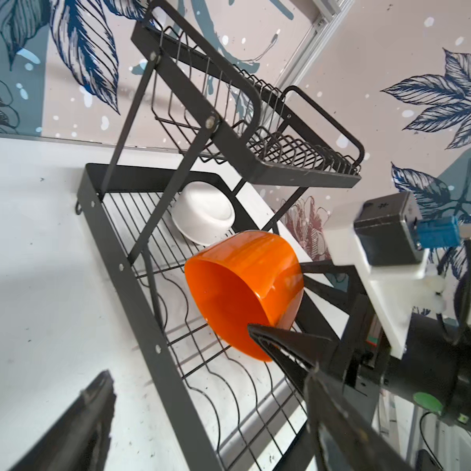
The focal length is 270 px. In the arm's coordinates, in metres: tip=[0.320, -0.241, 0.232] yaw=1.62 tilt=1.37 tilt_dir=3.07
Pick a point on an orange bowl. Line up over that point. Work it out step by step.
Orange bowl: at (245, 278)
Where the gripper would land: below the picture
Offset right in the picture ≈ 0.061 m
Offset up in the picture ≈ 0.101 m
Picture right, in the arm's axes = (cos(yaw), sin(yaw)) = (cos(1.62), sin(1.62)) = (-0.049, 0.999)
Picture up, in the arm's axes = (-sin(yaw), cos(yaw)) = (-0.999, -0.049)
Move = offset right × picture right + offset up × picture up = 0.061 × (-0.049, 0.999) + 0.101 × (-0.999, -0.049) = (-0.104, 0.056) m
New position = tip + move = (0.320, -0.241) + (-0.104, 0.056) = (0.216, -0.185) m
Length of the move = √((-0.104)² + 0.056²) = 0.118 m
Lined up already (within 0.02 m)? 0.118 ≥ 0.02, so no
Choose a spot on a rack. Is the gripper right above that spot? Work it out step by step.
Rack: at (234, 404)
Where the gripper would land: below the picture
Offset right in the picture ≈ 0.164 m
Offset up in the picture ≈ 0.083 m
Picture right, in the arm's axes = (cos(yaw), sin(yaw)) = (cos(1.62), sin(1.62)) = (-0.049, 0.999)
Picture up, in the arm's axes = (-sin(yaw), cos(yaw)) = (-0.999, -0.049)
Move = offset right × picture right + offset up × picture up = 0.164 × (-0.049, 0.999) + 0.083 × (-0.999, -0.049) = (-0.091, 0.160) m
New position = tip + move = (0.320, -0.241) + (-0.091, 0.160) = (0.229, -0.081) m
Length of the move = √((-0.091)² + 0.160²) = 0.184 m
Lined up (within 0.02 m)? 0.184 ≥ 0.02, so no
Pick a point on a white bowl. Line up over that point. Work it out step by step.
White bowl: at (203, 213)
Where the gripper would land: below the picture
Offset right in the picture ≈ 0.075 m
Offset up in the picture ≈ 0.305 m
Picture right, in the arm's axes = (cos(yaw), sin(yaw)) = (cos(1.62), sin(1.62)) = (-0.049, 0.999)
Picture up, in the arm's axes = (-sin(yaw), cos(yaw)) = (-0.999, -0.049)
Move = offset right × picture right + offset up × picture up = 0.075 × (-0.049, 0.999) + 0.305 × (-0.999, -0.049) = (-0.308, 0.060) m
New position = tip + move = (0.320, -0.241) + (-0.308, 0.060) = (0.012, -0.181) m
Length of the move = √((-0.308)² + 0.060²) = 0.314 m
Lined up already (within 0.02 m)? 0.314 ≥ 0.02, so no
